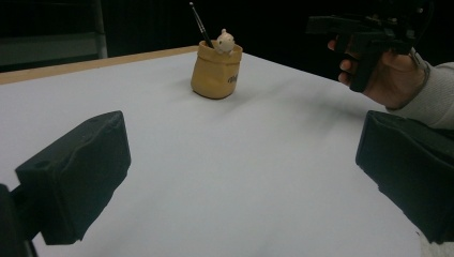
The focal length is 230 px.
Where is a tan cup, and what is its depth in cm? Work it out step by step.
Pixel: (216, 66)
Edges: (210, 98), (219, 53)
Size in pixels = √((219 - 210)² + (98 - 53)²) = 46 px
True size ≈ 7.2 cm
Distance = focal length × true size / size in pixels = 230 × 7.2 / 46 = 36.0 cm
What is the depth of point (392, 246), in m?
0.195
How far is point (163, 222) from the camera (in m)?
0.181
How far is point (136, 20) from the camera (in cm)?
176.1
